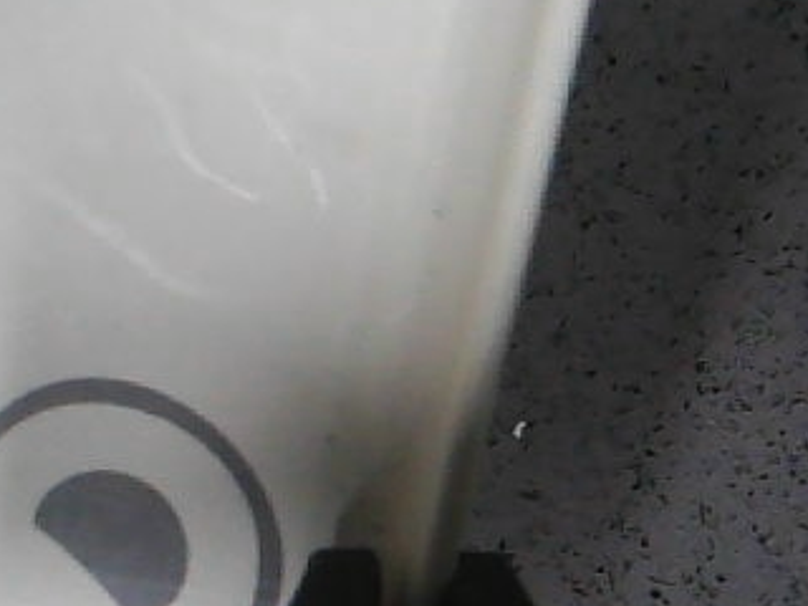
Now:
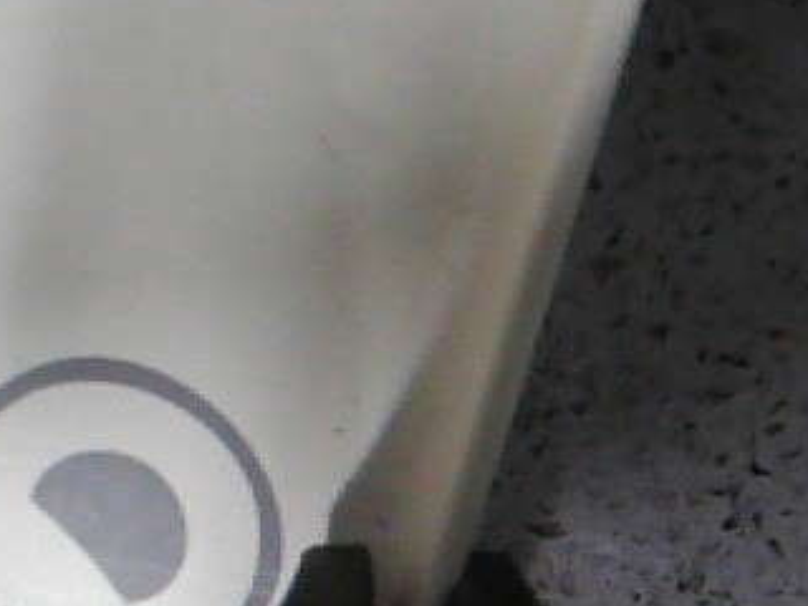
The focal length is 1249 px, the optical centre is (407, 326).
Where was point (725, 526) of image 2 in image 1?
[635, 486]
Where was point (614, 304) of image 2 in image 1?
[567, 361]
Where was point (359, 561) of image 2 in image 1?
on the gripper
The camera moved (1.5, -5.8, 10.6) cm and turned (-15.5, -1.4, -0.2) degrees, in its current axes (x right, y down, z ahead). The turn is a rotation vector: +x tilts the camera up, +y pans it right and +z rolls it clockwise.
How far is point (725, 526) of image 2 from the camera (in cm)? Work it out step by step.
Match in image 1: (635, 486)
Lens distortion: small
With the camera's turn undone = (635, 486) rotated by (15.5, 1.4, 0.2) degrees = (667, 147)
Parallax in y = 147 − 526 = -379 px
Pixels from centre = 147 − 326 = -179 px
Depth = (focal length × move down − pixels from centre × move ahead) / parallax = (1249 × (-5.8) − (-179) × 10.6) / (-379) = (-7244.2 − (-1897.4)) / (-379) = -5346.8 / (-379) = 14.1 cm
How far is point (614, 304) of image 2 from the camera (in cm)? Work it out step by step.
Match in image 1: (567, 361)
Lens distortion: small
With the camera's turn undone = (567, 361) rotated by (15.5, 1.4, 0.2) degrees = (604, 17)
Parallax in y = 17 − 304 = -287 px
Pixels from centre = 17 − 326 = -309 px
Depth = (focal length × move down − pixels from centre × move ahead) / parallax = (1249 × (-5.8) − (-309) × 10.6) / (-287) = (-7244.2 − (-3275.4)) / (-287) = -3968.8 / (-287) = 13.8 cm
